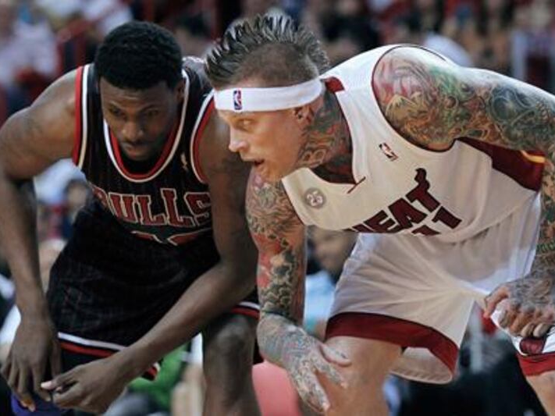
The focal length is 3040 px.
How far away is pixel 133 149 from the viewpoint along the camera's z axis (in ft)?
35.2

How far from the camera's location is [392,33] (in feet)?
89.5

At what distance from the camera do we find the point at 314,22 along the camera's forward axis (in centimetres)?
2698

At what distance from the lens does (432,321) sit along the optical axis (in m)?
11.5

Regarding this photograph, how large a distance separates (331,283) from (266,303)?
19.7 feet

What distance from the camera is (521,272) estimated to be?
10.8 meters

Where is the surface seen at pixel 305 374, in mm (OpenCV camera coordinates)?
(92, 543, 9937)

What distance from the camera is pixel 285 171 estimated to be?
32.7 ft

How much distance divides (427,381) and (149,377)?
1278mm

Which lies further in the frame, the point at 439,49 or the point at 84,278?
the point at 439,49

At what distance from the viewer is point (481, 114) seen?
990 centimetres

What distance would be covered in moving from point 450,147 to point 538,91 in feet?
1.37

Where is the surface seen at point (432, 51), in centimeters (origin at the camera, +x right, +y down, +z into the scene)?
(53, -53, 1037)

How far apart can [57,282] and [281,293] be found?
191 centimetres

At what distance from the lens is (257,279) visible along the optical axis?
10914 millimetres

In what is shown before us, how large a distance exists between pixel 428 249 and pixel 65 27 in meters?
17.1

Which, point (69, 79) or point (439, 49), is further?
point (439, 49)

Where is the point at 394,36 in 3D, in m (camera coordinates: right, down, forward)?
(1.03, -1.50, 26.65)

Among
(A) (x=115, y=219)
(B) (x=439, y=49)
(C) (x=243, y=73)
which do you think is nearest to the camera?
(C) (x=243, y=73)

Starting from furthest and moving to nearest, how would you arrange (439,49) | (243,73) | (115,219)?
(439,49) > (115,219) > (243,73)

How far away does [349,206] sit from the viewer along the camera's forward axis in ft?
34.4

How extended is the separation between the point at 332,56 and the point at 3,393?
986 centimetres

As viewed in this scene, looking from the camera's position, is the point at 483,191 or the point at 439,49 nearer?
the point at 483,191
